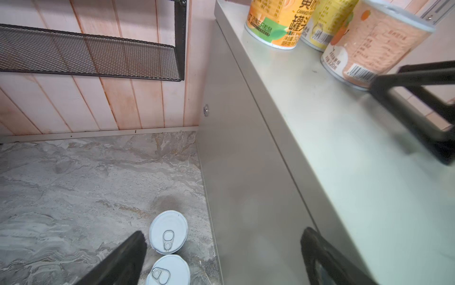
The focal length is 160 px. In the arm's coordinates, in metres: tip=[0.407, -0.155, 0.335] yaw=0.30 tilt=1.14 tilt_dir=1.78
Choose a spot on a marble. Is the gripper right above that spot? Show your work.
Marble: pixel (84, 191)
Spot straight below the gripper: (190, 270)
Gap right in the image ≈ -0.264 m
Gap up in the image ≈ 0.140 m
Image right, in the arm's axes = (cos(yaw), sin(yaw)) = (cos(0.30), sin(0.30)) = (0.955, 0.296)
Image up, in the arm's axes = (-sin(yaw), cos(yaw)) = (-0.296, 0.955)
Move = gap right · image right + gap up · image up = -0.264 · (0.955, 0.296) + 0.140 · (-0.296, 0.955) = (-0.294, 0.056) m
Goal = tip + move = (0.407, -0.155) + (-0.294, 0.056) = (0.113, -0.099) m
Distance to move = √((-0.294)² + 0.056²) = 0.299 m
Lined up (within 0.02 m)? 0.299 ≥ 0.02, so no
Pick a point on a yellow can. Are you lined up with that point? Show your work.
Yellow can: pixel (277, 20)
Spot straight below the gripper: (190, 270)
Gap right in the image ≈ 0.050 m
Gap up in the image ≈ 0.193 m
Image right, in the arm's axes = (cos(yaw), sin(yaw)) = (cos(0.30), sin(0.30)) = (0.955, 0.296)
Image up, in the arm's axes = (-sin(yaw), cos(yaw)) = (-0.296, 0.955)
Move = gap right · image right + gap up · image up = 0.050 · (0.955, 0.296) + 0.193 · (-0.296, 0.955) = (-0.009, 0.199) m
Goal = tip + move = (0.407, -0.155) + (-0.009, 0.199) = (0.398, 0.044) m
Distance to move = √((-0.009)² + 0.199²) = 0.199 m
Lined up (within 0.02 m)? 0.199 ≥ 0.02, so no
